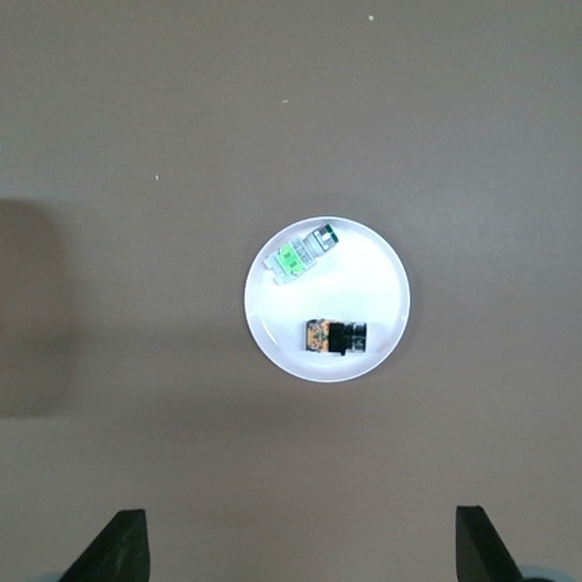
Input: Is the tool tip left of the white plate at (390, 314)?
Options: Yes | No
Output: Yes
Input: Which direction and how far sideways to align the fingertips with the orange switch at (336, 337) (centimeters)?
Output: right 1.5 cm
Input: how far is the orange switch at (336, 337) in front of gripper along the direction its pointing
Options: 181.6 cm | 42.0 cm | 87.3 cm
Output: 42.0 cm
Input: How much up or down, in gripper terms, separates the jaws' aim from the white plate at (390, 314)?
Options: up 2.3 cm | down 2.3 cm
Output: up 2.3 cm
Input: How much distance separates the camera from the white plate at (390, 314)?
Options: 95.3 cm | 59.5 cm
Output: 59.5 cm
